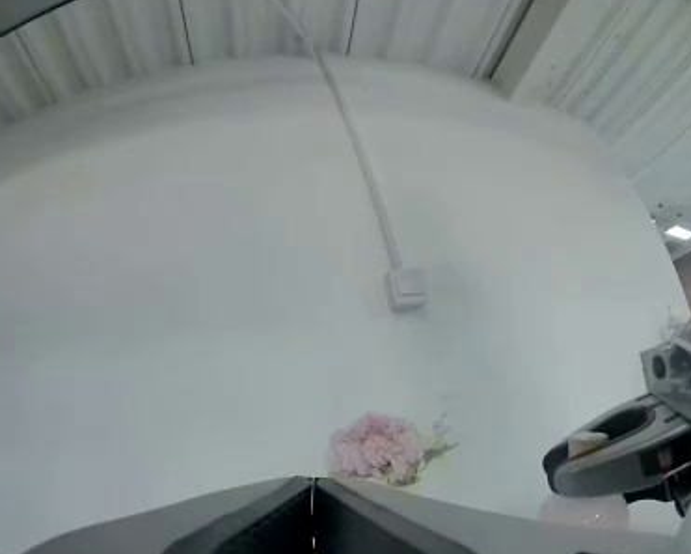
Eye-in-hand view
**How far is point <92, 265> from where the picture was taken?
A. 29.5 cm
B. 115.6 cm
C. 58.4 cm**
C

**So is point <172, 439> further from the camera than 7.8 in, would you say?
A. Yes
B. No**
A

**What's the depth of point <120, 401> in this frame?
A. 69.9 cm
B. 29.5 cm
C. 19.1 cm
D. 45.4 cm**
D

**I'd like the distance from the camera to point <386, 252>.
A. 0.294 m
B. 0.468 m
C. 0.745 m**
C

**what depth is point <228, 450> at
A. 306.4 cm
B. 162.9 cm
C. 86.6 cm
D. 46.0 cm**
D

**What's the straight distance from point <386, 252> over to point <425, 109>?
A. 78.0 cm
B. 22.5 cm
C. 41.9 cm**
A

